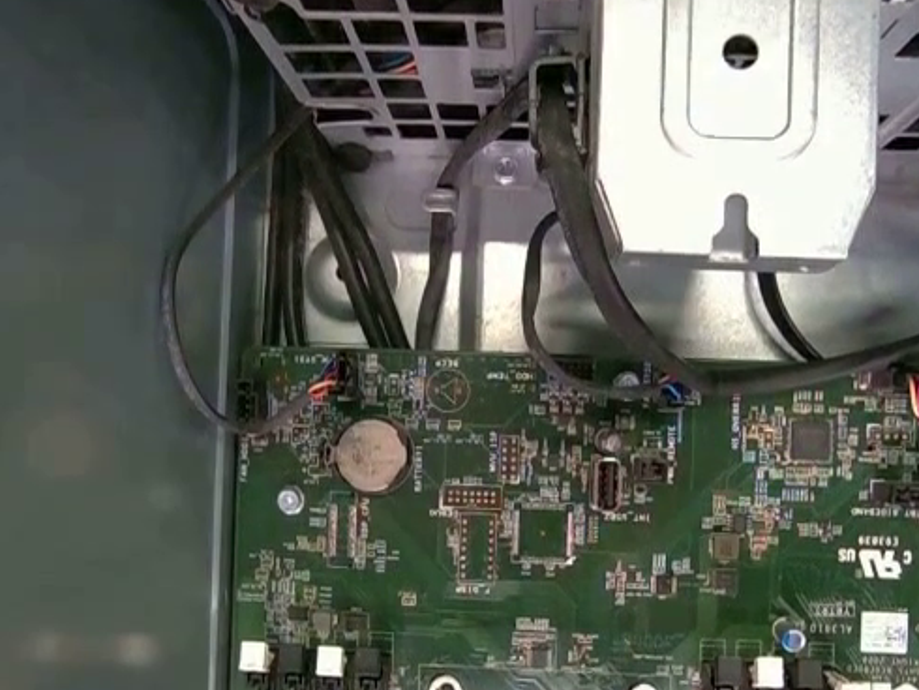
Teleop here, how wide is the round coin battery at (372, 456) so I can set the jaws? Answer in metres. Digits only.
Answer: 0.02
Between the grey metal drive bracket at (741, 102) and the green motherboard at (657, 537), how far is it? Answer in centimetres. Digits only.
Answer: 12
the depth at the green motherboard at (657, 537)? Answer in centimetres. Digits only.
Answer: 21
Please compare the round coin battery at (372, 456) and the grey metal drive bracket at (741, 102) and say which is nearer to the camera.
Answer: grey metal drive bracket
